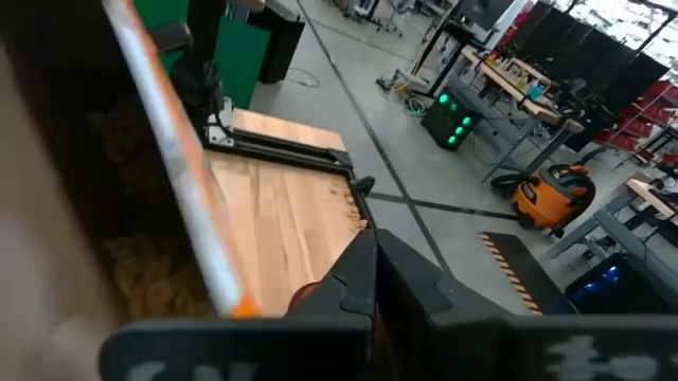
1. the depth at the spot at pixel column 399, row 218 in m? Roughly is fine.
~2.3 m
2. Give the depth of the spot at pixel column 506, row 118 relative to the camera. Measure in m. Roughly is fine.
~3.6 m
3. Give me the depth of the spot at pixel column 199, row 25. Measure in m. Roughly is fine.
~0.5 m
4. Between the spot at pixel column 399, row 218 and the spot at pixel column 568, row 260, what's the distance in m? Roughly is fine.
~1.8 m
